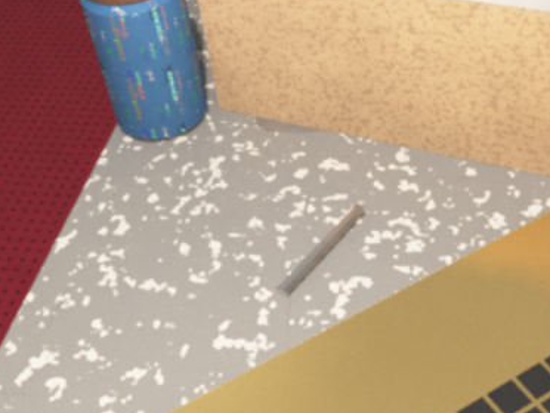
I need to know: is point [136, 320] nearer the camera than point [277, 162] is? Yes
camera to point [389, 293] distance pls The camera is 50 cm from point [389, 293].
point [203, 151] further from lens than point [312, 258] Yes
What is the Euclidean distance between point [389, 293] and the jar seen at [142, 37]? About 23 cm.
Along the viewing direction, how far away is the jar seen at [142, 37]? It's roughly 56 cm from the lens.
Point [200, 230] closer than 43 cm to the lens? No
